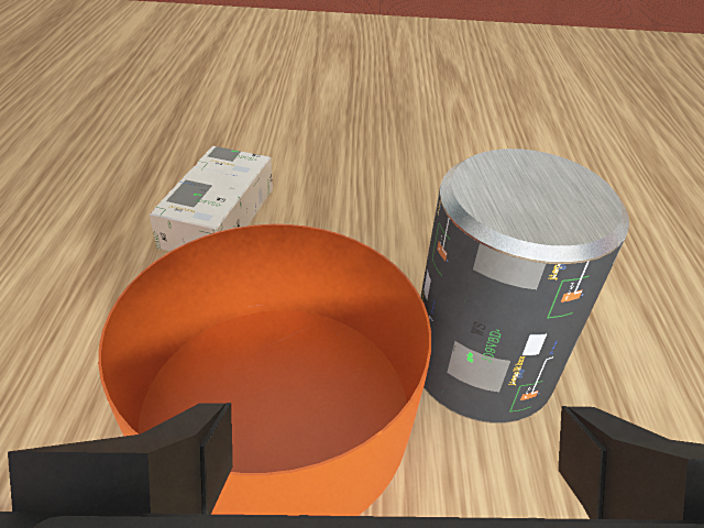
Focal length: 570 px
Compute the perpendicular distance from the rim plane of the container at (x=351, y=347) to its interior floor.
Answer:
About 0.059 meters.
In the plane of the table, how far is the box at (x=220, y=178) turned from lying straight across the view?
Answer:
About 74 degrees.
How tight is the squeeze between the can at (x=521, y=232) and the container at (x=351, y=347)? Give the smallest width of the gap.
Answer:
About 0.005 meters.
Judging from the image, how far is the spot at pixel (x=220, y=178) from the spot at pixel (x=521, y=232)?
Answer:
About 0.222 meters.
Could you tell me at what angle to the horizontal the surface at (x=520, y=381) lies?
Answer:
About 90 degrees.
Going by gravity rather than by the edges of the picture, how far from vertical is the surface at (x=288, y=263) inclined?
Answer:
About 2 degrees.
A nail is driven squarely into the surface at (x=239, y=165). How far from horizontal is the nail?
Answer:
About 90 degrees.
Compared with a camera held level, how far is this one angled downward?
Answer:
About 42 degrees.
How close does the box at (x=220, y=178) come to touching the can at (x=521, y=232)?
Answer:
About 0.126 meters.
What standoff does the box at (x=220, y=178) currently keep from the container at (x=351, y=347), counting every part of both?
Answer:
About 0.045 meters.
